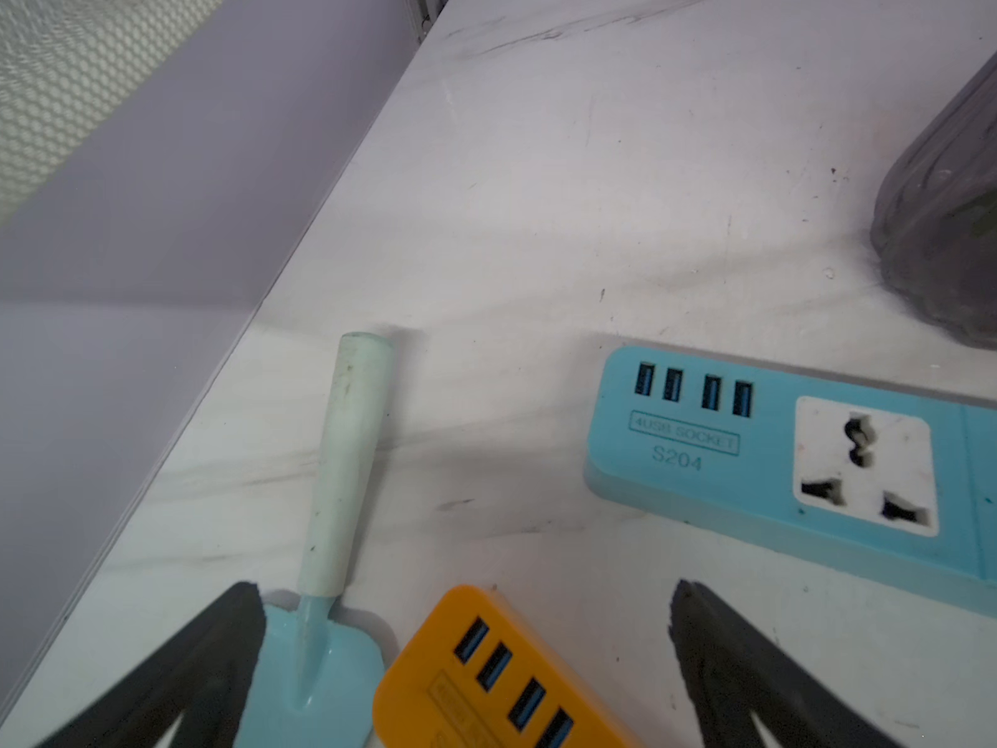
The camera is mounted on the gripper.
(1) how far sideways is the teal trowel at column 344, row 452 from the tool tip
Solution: left 5.4 centimeters
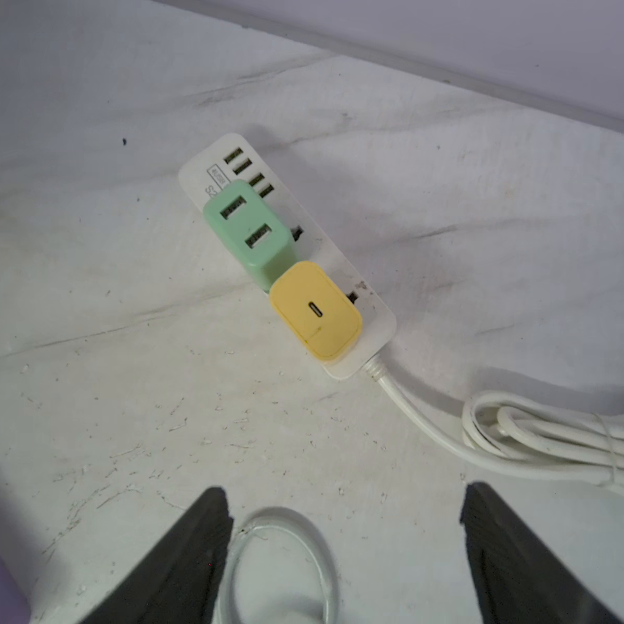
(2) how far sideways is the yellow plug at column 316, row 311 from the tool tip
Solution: left 1.4 centimeters
